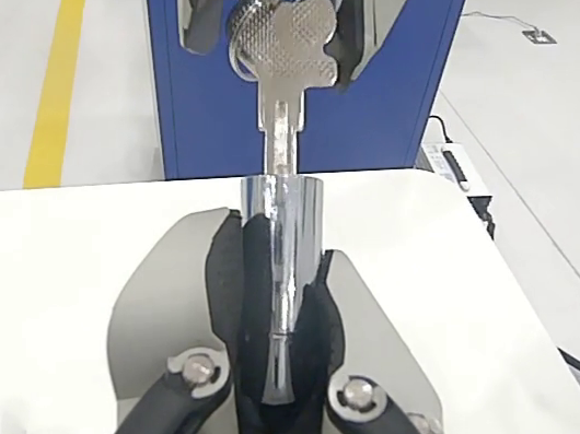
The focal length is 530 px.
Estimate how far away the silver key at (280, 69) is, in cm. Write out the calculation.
Physical size ≈ 2.5 cm
Edge pixels: (234, 71), (336, 68)
Size in pixels = √((336 - 234)² + (71 - 68)²) = 102 px
Depth = focal length · physical size / size in pixels = 530 · 2.5 / 102 = 13.0 cm
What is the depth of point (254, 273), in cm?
11.3
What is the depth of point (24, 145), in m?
1.517
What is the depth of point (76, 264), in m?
0.456
